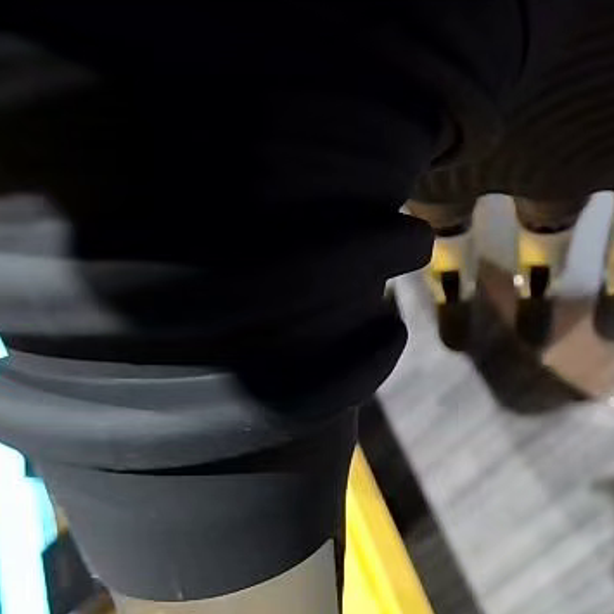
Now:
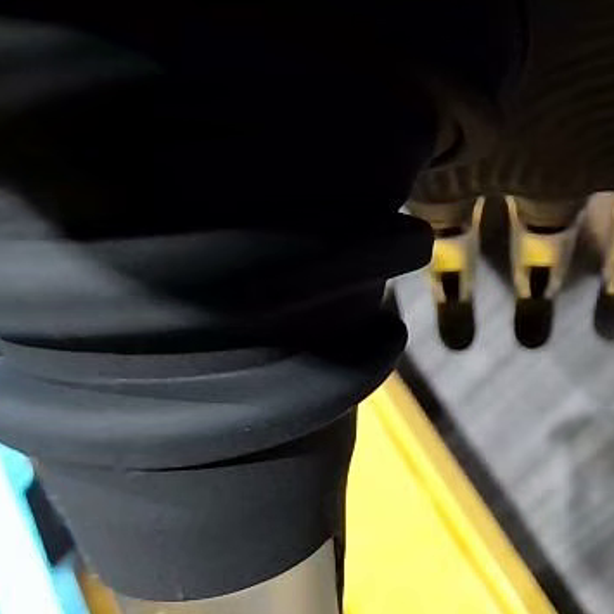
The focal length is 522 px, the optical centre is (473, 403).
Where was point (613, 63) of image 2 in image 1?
on the gripper
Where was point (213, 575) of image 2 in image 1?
on the gripper
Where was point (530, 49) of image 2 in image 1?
on the gripper
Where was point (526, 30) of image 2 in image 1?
on the gripper
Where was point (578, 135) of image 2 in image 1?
on the gripper
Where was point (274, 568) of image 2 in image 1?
on the gripper
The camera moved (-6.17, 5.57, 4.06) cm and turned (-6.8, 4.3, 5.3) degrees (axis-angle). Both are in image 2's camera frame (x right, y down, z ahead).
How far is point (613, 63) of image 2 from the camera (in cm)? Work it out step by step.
Same point in image 1: it moves with the camera, so can't triangulate
Estimated depth ≈ 6.5 cm
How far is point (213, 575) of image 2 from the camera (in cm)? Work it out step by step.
Same point in image 1: it moves with the camera, so can't triangulate
Estimated depth ≈ 6.7 cm
